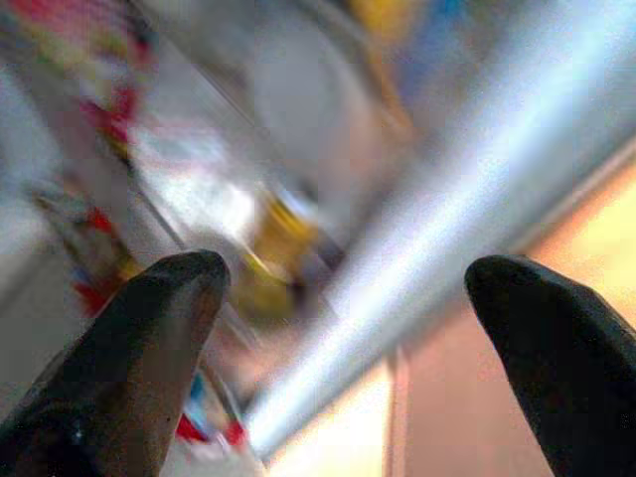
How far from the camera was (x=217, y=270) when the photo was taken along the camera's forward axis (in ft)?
0.320

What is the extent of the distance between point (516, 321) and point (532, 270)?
0.012m

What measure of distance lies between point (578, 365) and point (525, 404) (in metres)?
0.018

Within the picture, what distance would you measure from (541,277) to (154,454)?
0.080 m

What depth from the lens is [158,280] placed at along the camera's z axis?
76mm

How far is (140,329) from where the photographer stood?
6.4cm

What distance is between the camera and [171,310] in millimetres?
71

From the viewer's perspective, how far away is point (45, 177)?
0.874 metres

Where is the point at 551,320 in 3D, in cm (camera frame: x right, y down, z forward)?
(4.4, 1.6, 7.5)

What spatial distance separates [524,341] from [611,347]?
0.070ft

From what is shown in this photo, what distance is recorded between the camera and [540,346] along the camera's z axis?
0.078 m

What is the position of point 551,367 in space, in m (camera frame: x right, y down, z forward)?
(0.044, 0.025, 0.075)

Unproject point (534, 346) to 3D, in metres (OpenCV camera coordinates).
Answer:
(0.043, 0.022, 0.080)

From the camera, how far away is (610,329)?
66 millimetres

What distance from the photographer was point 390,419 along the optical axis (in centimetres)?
86.4

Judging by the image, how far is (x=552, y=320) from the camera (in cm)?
7.5
